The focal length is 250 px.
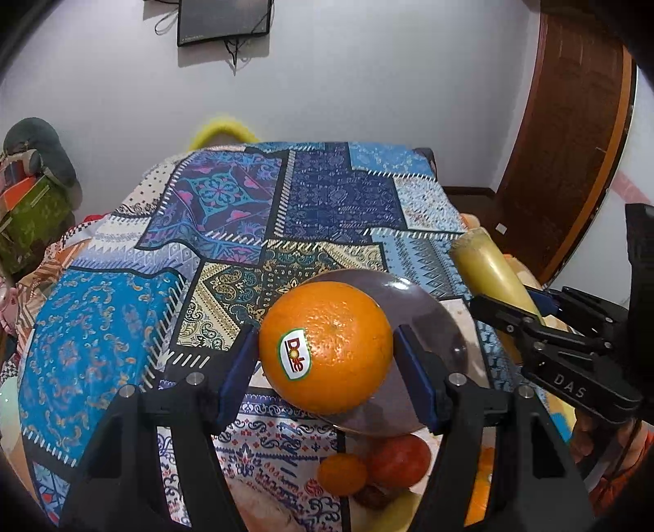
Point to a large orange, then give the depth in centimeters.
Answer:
(325,348), 9.3 centimeters

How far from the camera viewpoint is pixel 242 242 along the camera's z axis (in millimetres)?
325

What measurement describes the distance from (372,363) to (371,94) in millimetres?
1351

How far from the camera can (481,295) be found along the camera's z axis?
0.481 feet

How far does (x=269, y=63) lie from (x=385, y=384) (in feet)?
4.014

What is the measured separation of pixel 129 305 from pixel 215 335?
0.111m

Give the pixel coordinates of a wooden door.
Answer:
[572, 143]

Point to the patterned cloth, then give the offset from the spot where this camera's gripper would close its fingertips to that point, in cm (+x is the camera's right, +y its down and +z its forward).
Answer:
[122, 310], offset (-22.3, 1.6, 7.1)

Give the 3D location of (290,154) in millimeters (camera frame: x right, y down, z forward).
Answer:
(-78, -226, 486)

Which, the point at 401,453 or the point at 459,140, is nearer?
the point at 401,453

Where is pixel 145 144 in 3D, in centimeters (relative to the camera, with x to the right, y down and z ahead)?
(-88.0, -57.5, 87.5)

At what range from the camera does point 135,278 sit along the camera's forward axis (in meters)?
0.236

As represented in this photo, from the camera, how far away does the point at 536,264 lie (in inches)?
51.19

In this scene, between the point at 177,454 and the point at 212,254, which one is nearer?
the point at 177,454

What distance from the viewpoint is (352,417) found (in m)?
0.169

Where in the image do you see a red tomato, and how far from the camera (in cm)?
(398, 462), 12.9 cm

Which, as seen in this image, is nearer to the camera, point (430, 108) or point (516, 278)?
point (516, 278)

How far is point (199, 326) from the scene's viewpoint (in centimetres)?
22.7

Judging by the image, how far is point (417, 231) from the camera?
0.388 meters

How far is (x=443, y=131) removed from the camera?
52.27 inches

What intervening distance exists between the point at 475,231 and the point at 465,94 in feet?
5.379

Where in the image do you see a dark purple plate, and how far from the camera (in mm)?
(433,327), 249 mm
